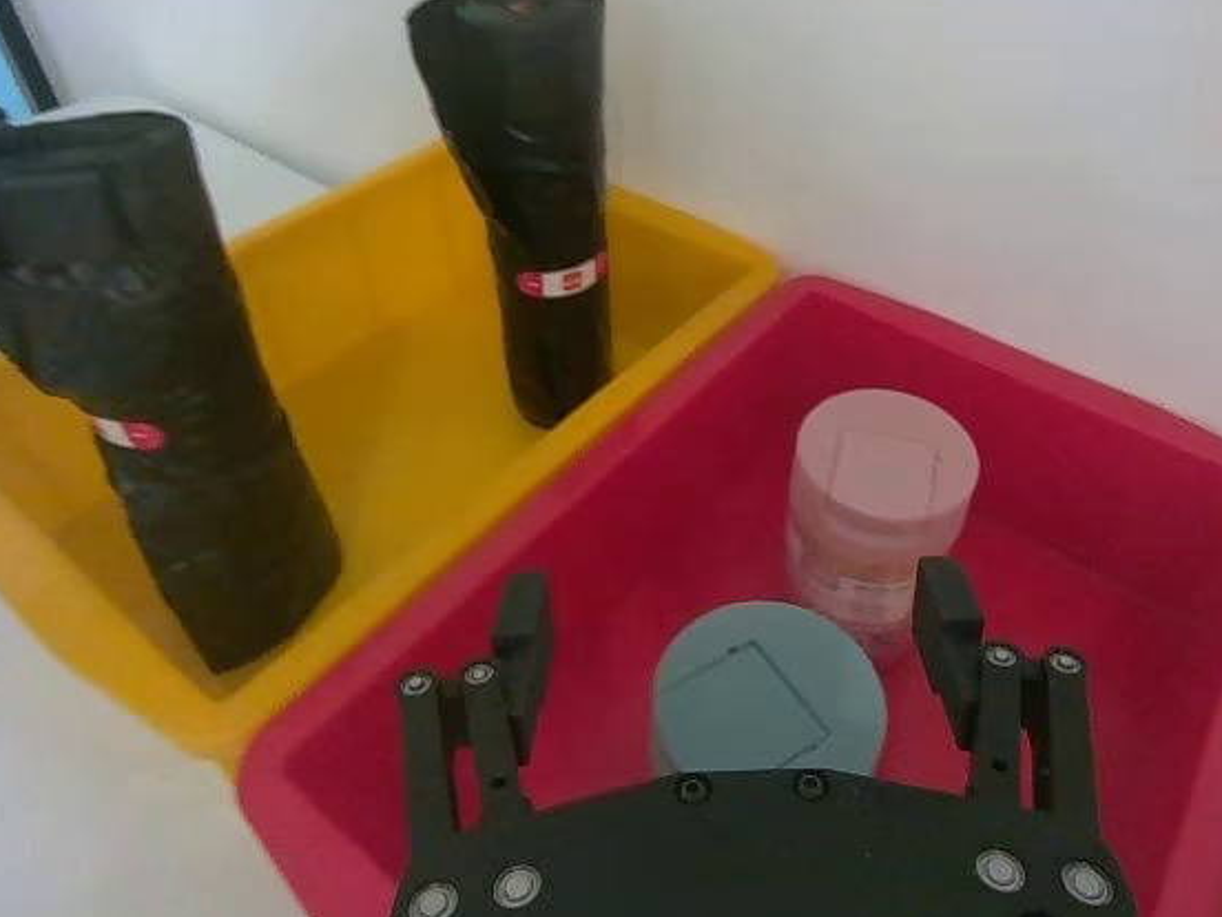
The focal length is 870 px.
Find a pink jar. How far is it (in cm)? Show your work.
Pixel: (882, 495)
Edges: (792, 466), (949, 553)
Apparent span = √((949 - 792)² + (553 - 466)²) = 179 px
Actual span ≈ 4.9 cm
Distance = focal length × actual span / apparent span = 870 × 4.9 / 179 = 23.8 cm
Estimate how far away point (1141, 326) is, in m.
0.267
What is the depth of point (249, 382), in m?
0.235
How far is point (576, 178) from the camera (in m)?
0.280
